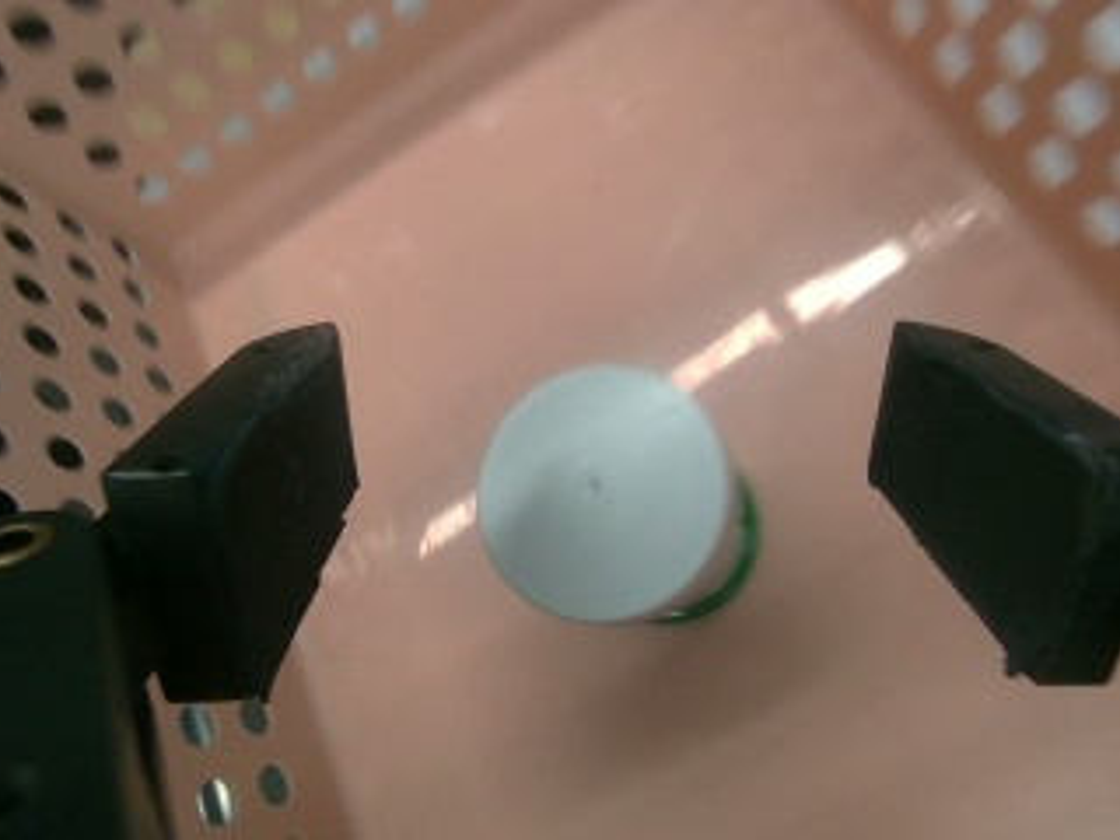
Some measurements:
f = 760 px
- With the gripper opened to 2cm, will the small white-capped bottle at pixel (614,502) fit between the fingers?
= no
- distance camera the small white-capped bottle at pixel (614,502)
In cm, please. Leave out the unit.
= 11.4
